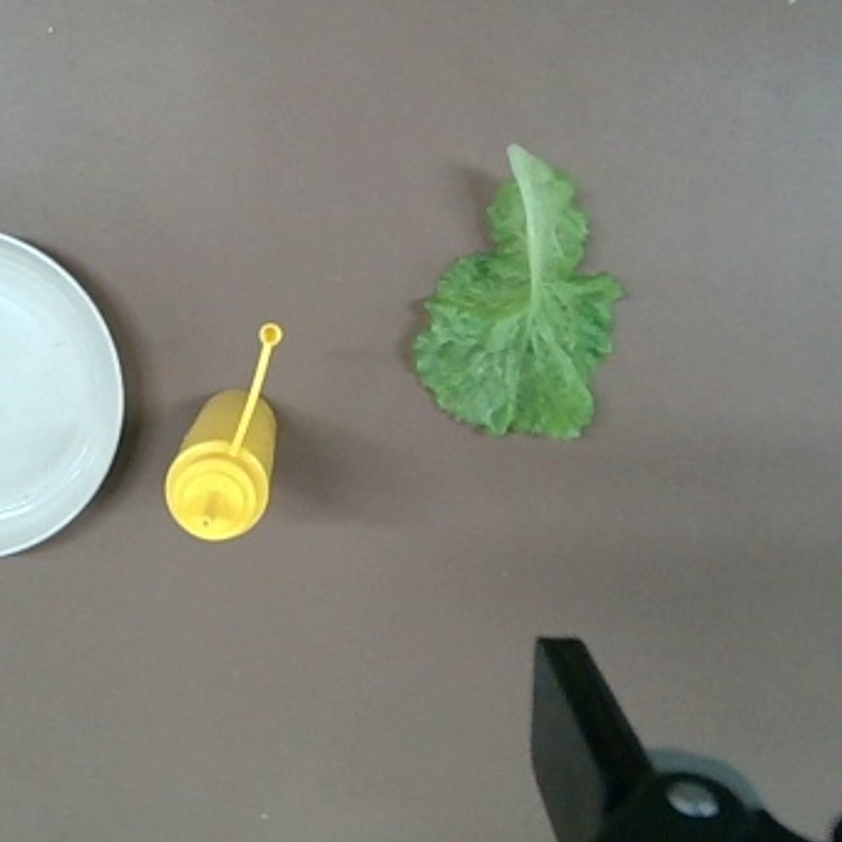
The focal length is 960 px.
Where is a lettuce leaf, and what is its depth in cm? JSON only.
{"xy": [512, 341], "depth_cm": 55.7}
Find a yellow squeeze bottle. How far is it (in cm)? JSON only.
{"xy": [214, 490], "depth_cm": 43.2}
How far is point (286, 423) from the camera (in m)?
0.584
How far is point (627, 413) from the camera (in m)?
0.582
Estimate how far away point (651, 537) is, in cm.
58.9
